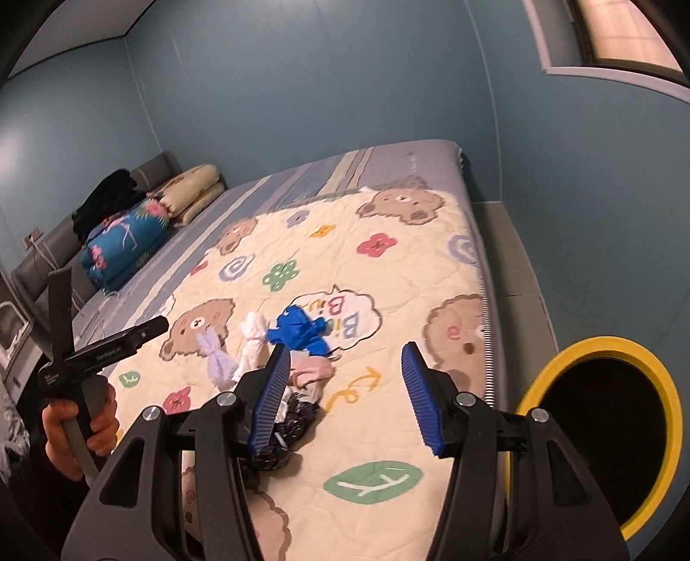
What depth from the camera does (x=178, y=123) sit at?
5.499ft

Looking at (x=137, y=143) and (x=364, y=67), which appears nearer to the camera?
(x=364, y=67)

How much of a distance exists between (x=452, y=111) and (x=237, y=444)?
1.707m

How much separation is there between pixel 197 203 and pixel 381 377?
187.6cm

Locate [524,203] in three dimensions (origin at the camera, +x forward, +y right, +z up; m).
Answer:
(1.037, 0.863, 0.370)

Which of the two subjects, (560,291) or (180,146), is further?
(180,146)

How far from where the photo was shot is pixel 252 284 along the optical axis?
60.6cm

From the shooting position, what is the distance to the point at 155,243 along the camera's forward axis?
53.68 inches

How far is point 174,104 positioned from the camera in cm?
154.4

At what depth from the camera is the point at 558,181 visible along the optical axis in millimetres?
611

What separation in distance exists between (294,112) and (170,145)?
133.6 cm

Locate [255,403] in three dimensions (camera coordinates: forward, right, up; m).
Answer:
(0.082, -0.031, -0.043)

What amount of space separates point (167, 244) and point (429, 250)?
1.592 meters

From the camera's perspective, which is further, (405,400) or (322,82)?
(322,82)

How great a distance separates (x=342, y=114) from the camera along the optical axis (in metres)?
1.445

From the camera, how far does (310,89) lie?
1364 mm

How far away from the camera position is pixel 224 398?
0.260 feet

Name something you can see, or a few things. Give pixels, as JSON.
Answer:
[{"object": "yellow-rimmed black bin", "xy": [604, 431]}]
